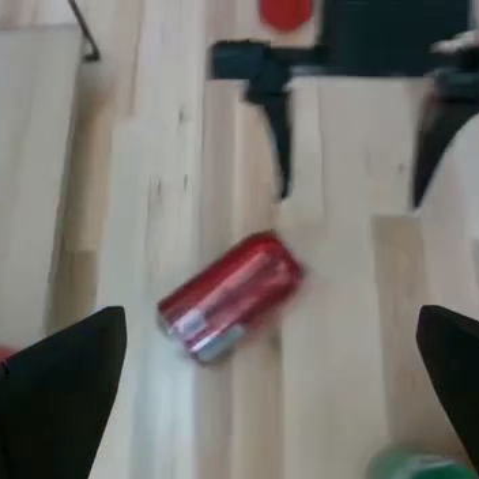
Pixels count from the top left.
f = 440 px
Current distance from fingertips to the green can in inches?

8.1 inches

